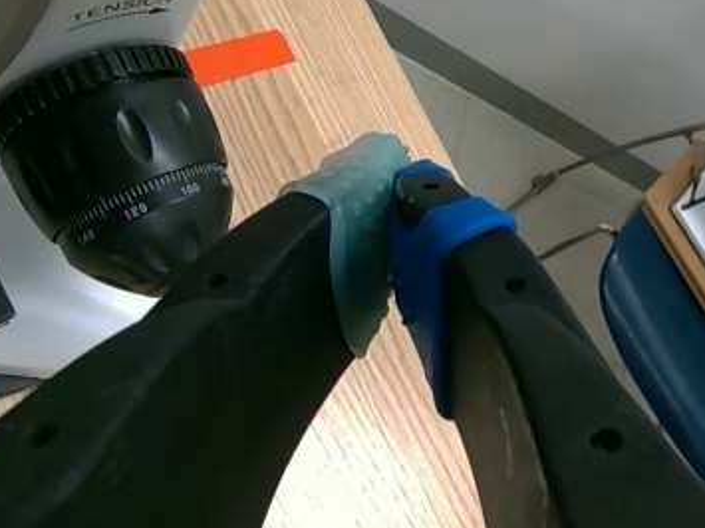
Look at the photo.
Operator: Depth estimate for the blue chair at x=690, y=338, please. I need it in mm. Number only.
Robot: 945
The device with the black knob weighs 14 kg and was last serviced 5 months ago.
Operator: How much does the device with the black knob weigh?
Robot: 14 kg
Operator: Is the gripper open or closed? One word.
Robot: closed
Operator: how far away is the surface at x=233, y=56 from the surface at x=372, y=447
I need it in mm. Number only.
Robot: 203
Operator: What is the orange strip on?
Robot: the wooden tabletop
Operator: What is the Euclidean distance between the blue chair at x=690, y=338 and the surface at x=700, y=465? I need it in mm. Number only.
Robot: 152
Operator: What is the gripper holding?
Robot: nothing
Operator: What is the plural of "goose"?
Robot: geese
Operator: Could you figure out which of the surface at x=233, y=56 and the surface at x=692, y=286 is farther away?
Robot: surface at x=692, y=286
